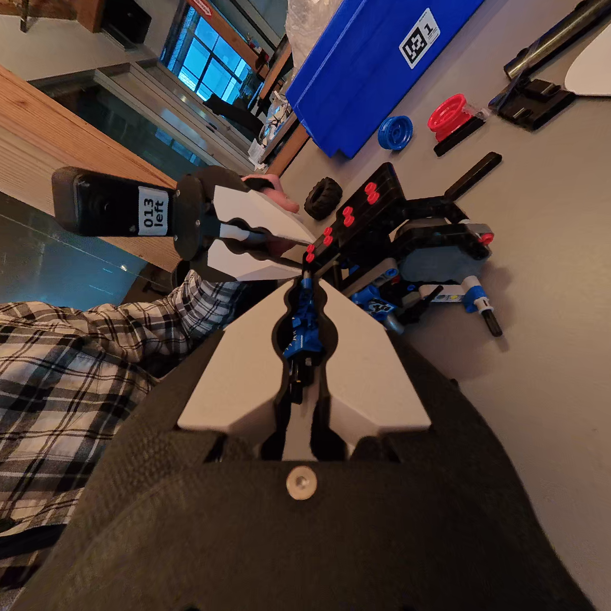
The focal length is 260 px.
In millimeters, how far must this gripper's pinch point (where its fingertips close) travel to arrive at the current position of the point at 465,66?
301

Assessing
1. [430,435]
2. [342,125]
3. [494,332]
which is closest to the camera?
[430,435]

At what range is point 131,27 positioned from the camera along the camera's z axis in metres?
4.105

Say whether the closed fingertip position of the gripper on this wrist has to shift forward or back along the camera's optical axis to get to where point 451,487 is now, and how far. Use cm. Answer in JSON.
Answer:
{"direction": "back", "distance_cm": 10.3}

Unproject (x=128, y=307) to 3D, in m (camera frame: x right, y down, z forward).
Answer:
(-0.273, 0.003, 0.394)

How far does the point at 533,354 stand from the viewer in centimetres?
12.3

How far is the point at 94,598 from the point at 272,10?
738.8 centimetres

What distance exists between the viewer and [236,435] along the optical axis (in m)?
0.063

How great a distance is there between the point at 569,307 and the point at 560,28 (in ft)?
0.677

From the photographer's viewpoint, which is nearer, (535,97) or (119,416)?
(535,97)

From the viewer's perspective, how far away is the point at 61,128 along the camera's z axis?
0.544 meters

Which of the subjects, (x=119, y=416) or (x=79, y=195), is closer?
(x=79, y=195)

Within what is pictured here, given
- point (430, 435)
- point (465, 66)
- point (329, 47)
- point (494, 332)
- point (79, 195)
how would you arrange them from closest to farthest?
1. point (430, 435)
2. point (494, 332)
3. point (79, 195)
4. point (465, 66)
5. point (329, 47)

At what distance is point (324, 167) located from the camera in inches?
17.60

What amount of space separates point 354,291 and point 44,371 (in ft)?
1.106

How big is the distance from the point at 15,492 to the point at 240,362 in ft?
0.963

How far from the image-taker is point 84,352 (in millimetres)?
306

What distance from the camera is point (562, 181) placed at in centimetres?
14.6

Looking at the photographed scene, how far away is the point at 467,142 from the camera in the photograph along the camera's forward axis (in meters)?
0.214

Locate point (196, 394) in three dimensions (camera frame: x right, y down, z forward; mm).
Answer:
(-30, 25, 71)

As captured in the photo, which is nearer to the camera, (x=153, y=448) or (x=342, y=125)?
(x=153, y=448)

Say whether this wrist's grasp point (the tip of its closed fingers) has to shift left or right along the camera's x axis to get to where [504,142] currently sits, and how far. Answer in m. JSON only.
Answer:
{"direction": "right", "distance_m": 0.145}

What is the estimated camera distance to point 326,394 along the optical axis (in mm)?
72

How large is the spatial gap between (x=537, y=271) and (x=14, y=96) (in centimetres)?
88.5

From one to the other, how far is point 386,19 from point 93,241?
256.0cm

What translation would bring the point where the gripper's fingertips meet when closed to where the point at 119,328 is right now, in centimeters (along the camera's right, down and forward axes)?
(-26.2, 4.7, 20.8)

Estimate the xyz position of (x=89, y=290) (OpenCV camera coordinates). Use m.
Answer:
(-1.819, -0.130, 2.163)
